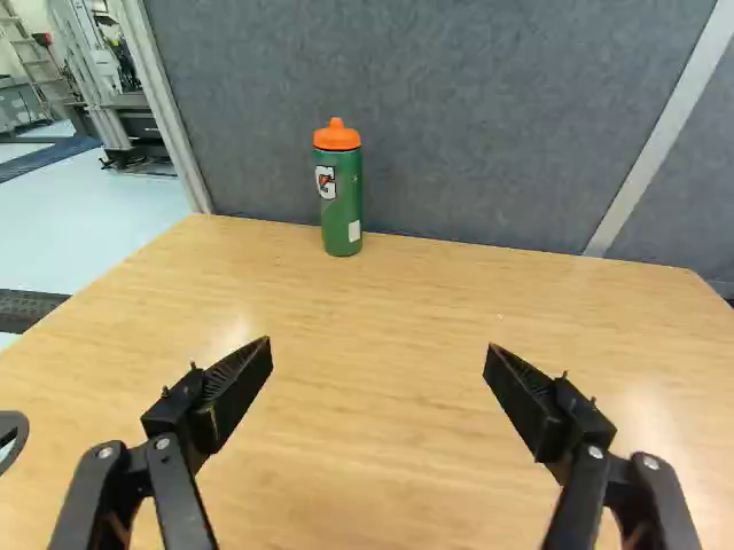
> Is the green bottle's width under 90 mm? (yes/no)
yes
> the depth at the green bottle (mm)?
392 mm
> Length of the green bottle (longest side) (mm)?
216 mm
